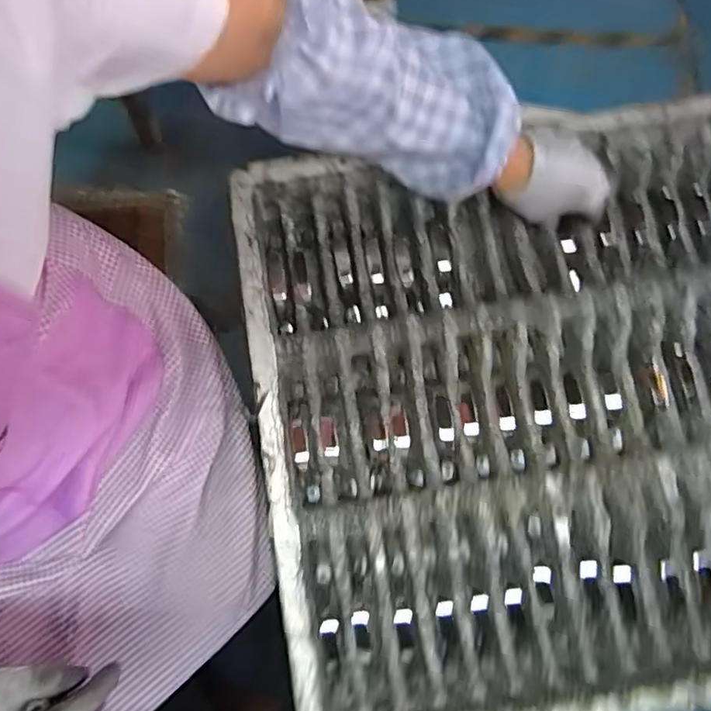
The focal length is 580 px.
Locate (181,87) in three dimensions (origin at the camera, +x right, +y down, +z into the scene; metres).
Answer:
(-0.364, -0.559, 1.154)

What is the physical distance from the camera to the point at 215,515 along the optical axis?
1.797 ft

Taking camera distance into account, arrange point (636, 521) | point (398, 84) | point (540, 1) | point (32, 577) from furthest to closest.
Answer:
point (540, 1) → point (636, 521) → point (32, 577) → point (398, 84)

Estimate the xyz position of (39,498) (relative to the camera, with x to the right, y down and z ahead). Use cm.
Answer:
(-24.1, 10.7, 43.2)

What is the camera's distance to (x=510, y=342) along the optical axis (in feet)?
1.916

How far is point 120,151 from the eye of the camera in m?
1.246

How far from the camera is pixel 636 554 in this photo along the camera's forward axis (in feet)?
1.791

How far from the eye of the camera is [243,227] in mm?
569

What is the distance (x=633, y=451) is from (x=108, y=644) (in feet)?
1.645

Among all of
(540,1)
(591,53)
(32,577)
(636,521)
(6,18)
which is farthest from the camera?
(540,1)

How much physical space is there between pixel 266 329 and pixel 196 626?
27.5 cm

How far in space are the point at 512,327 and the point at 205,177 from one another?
100.6cm

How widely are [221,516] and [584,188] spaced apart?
45.2cm

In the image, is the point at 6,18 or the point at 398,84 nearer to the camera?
the point at 6,18

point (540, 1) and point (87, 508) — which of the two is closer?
point (87, 508)

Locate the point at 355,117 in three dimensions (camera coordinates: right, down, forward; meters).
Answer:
(-0.001, -0.184, 0.436)

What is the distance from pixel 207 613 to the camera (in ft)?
1.754

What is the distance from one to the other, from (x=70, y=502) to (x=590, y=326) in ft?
1.629

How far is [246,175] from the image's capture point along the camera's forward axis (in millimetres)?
570

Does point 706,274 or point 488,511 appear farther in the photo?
point 706,274

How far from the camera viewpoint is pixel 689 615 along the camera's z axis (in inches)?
21.50

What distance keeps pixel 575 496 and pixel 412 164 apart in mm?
345

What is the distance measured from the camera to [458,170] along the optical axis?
500mm
